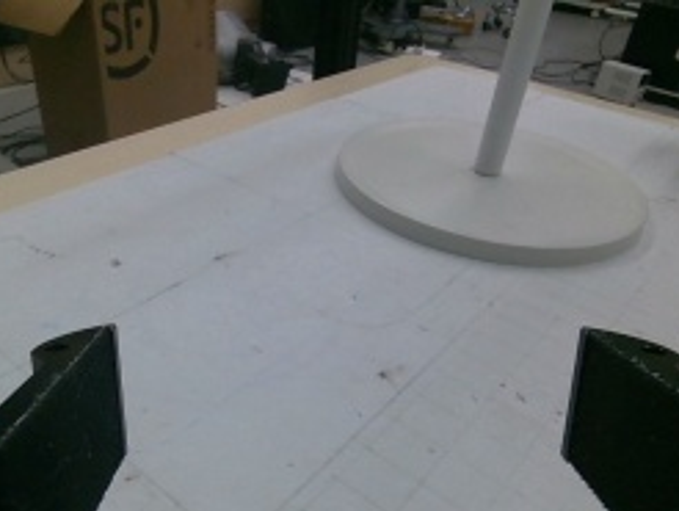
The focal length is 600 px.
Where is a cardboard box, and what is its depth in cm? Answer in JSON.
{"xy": [122, 51], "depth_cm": 162.4}
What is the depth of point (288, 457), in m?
0.225
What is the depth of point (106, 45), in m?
1.573
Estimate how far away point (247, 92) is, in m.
2.448
